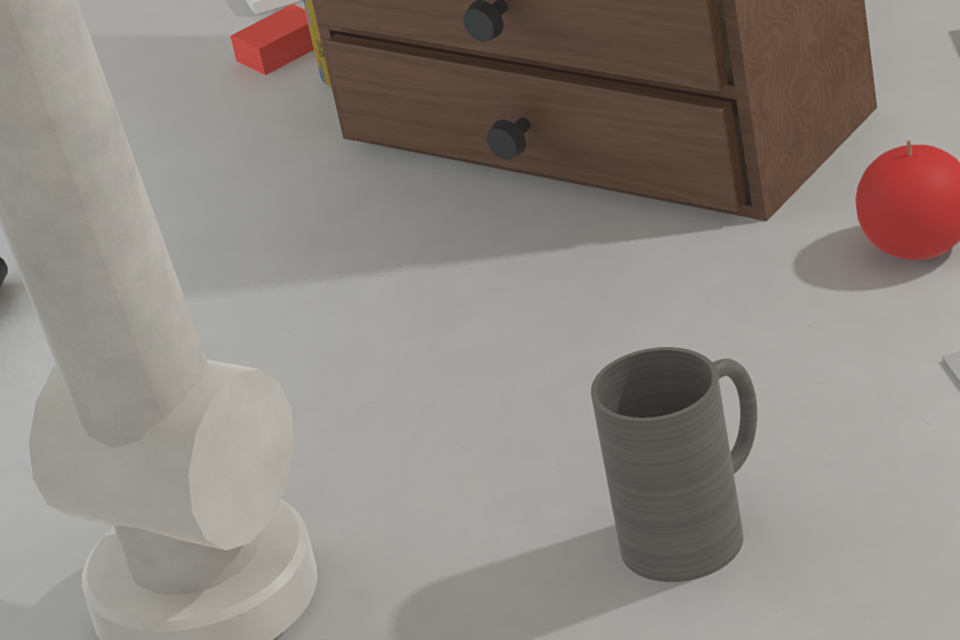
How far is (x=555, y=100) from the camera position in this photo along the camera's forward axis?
206.6 cm

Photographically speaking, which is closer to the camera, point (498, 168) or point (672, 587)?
point (672, 587)

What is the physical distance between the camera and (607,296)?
1990 millimetres

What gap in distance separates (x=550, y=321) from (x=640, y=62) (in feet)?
0.586

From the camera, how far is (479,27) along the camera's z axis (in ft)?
6.655

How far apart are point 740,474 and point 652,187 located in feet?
1.020

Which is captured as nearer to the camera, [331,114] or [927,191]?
[927,191]

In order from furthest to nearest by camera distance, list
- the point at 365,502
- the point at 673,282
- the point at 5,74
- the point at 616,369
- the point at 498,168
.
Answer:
the point at 498,168, the point at 673,282, the point at 365,502, the point at 616,369, the point at 5,74

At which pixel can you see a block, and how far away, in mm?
(273, 40), 2322 mm

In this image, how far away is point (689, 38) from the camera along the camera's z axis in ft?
6.456

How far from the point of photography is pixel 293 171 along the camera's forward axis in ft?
7.209

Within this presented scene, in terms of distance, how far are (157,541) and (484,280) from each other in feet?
1.269

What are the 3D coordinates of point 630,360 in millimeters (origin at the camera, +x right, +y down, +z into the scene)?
(84, 23, 1729)

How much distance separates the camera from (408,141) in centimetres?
216.9

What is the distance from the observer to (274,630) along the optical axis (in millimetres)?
1744

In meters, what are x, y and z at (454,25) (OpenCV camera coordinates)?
(-0.017, -0.197, 2.081)

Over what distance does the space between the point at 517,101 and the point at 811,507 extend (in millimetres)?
439

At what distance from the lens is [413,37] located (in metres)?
2.110
